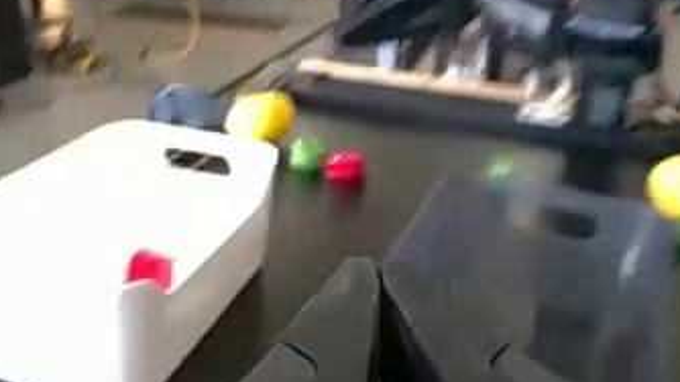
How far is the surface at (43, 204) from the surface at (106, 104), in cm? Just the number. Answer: 302.3
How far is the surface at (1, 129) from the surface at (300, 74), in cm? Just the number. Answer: 256.1
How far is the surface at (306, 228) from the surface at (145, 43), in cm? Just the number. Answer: 387.0
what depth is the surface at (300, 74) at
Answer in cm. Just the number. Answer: 84.4
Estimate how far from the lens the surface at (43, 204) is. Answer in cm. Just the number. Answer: 42.8
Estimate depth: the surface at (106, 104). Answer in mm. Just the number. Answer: 3257
